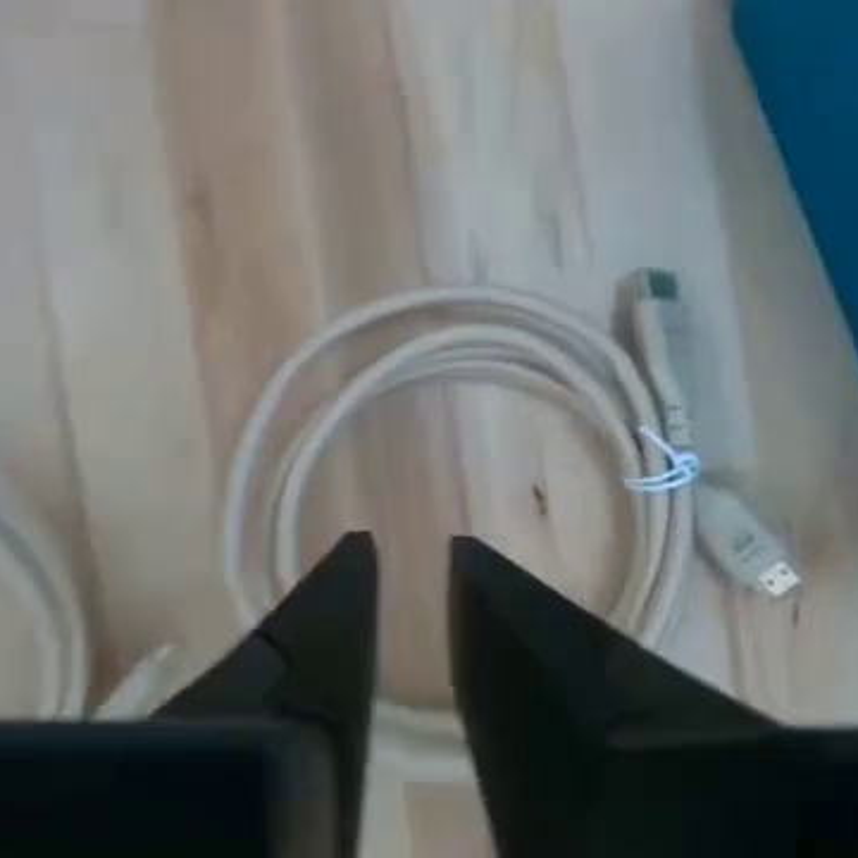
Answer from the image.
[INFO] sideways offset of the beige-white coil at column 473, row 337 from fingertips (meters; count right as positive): +0.031
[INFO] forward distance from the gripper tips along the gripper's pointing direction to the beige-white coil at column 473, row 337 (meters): 0.150
